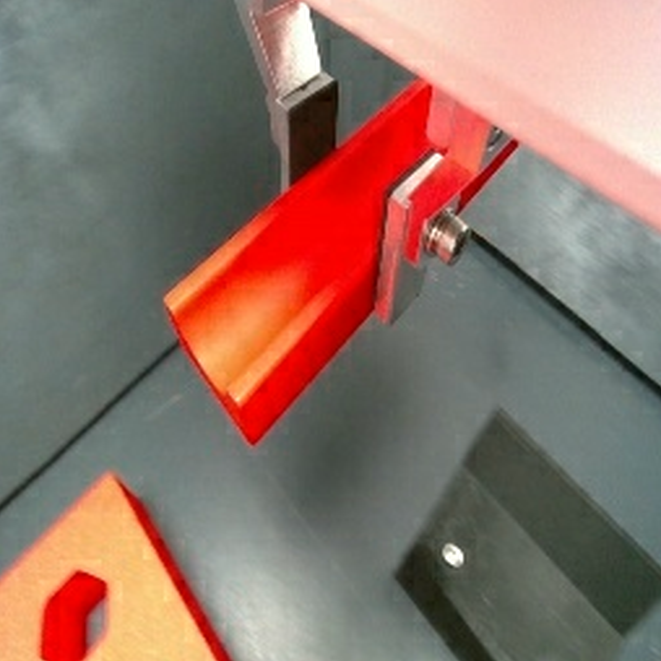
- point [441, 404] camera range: 0.32 m.
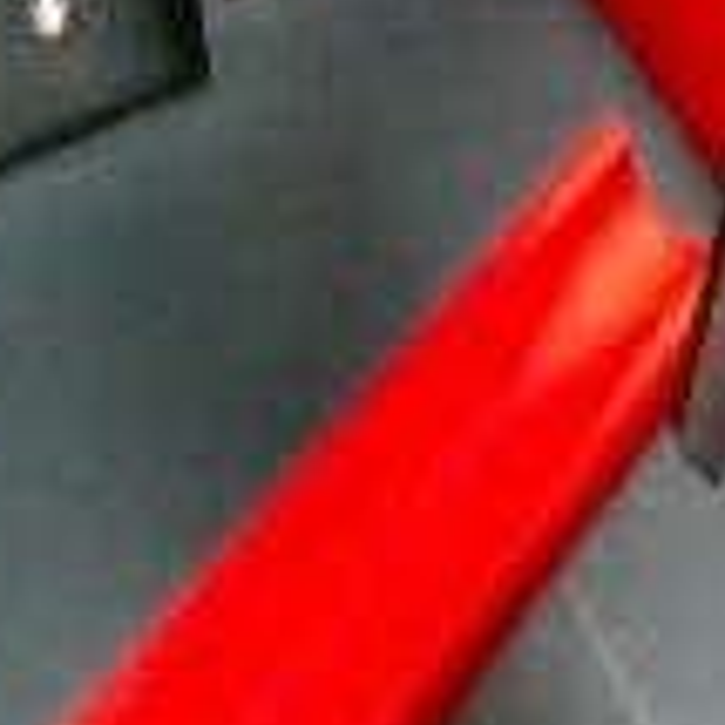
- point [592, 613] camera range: 0.20 m.
